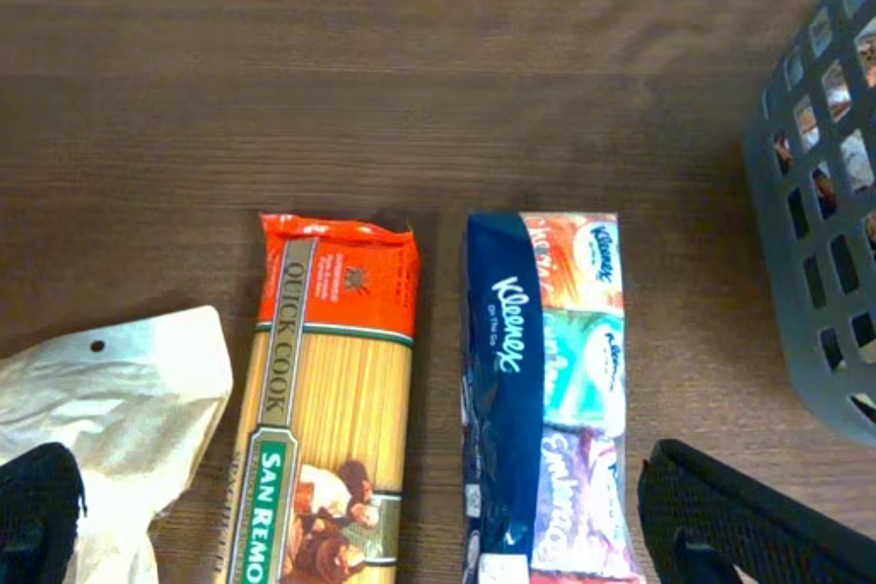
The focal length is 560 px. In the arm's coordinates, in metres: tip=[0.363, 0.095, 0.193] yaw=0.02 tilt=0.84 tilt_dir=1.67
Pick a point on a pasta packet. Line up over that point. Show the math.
Pasta packet: at (320, 444)
Going straight down, the gripper lands at: (404, 491)
Error right in the picture ≈ -0.040 m
Error up in the picture ≈ 0.020 m
Picture right, in the arm's axes = (cos(yaw), sin(yaw)) = (cos(0.02), sin(0.02)) = (1.000, 0.020)
Picture up, in the arm's axes = (-sin(yaw), cos(yaw)) = (-0.020, 1.000)
Move = error right * picture right + error up * picture up = -0.040 * (1.000, 0.020) + 0.020 * (-0.020, 1.000) = (-0.040, 0.019) m
New position = tip + move = (0.363, 0.095) + (-0.040, 0.019) = (0.323, 0.114) m
Length of the move = sqrt((-0.040)^2 + 0.019^2) = 0.044 m
Already lined up (within 0.02 m)? 0.044 >= 0.02, so no
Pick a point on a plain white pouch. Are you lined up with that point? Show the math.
Plain white pouch: at (115, 390)
Going straight down, the gripper lands at: (404, 491)
Error right in the picture ≈ -0.150 m
Error up in the picture ≈ 0.047 m
Picture right, in the arm's axes = (cos(yaw), sin(yaw)) = (cos(0.02), sin(0.02)) = (1.000, 0.020)
Picture up, in the arm's axes = (-sin(yaw), cos(yaw)) = (-0.020, 1.000)
Move = error right * picture right + error up * picture up = -0.150 * (1.000, 0.020) + 0.047 * (-0.020, 1.000) = (-0.151, 0.044) m
New position = tip + move = (0.363, 0.095) + (-0.151, 0.044) = (0.212, 0.139) m
Length of the move = sqrt((-0.151)^2 + 0.044^2) = 0.157 m
Lined up (within 0.02 m)? 0.157 >= 0.02, so no
